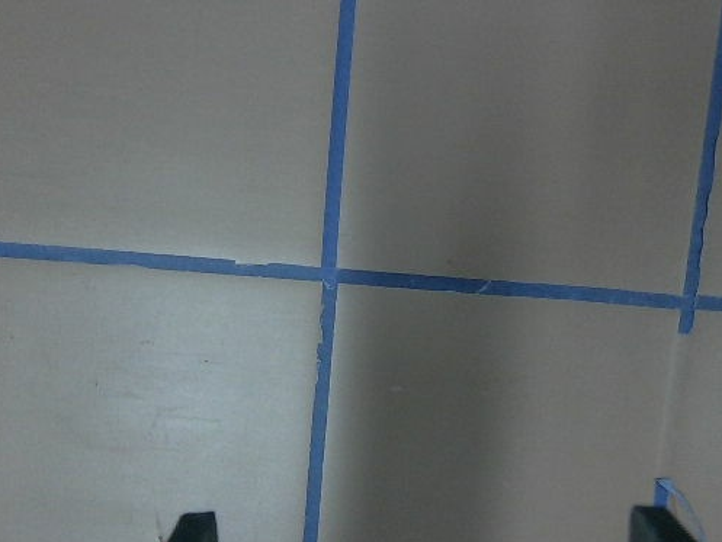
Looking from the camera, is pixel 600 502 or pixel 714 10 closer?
pixel 714 10

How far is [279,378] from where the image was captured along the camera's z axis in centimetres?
45.5

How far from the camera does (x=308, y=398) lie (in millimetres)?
457

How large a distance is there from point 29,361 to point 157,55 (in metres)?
0.220

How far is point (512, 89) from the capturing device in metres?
0.438

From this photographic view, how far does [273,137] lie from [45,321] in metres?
0.196

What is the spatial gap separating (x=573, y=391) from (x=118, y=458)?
0.314 m

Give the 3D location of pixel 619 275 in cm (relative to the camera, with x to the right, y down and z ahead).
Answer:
(17.4, 0.3, 45.0)

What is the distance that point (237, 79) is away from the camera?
43.6 centimetres

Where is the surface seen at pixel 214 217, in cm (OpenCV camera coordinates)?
(-9.7, -3.5, 44.5)

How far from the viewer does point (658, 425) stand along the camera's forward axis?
1.508ft

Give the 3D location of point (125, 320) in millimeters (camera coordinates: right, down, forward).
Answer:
(-157, 33, 451)

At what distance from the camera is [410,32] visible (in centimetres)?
43.4

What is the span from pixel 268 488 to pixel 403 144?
252mm

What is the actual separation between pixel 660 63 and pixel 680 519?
0.313 metres

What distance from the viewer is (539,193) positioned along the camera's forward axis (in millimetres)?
444

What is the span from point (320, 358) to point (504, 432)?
0.137 meters

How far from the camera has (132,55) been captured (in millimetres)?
435

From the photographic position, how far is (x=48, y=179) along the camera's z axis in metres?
0.442
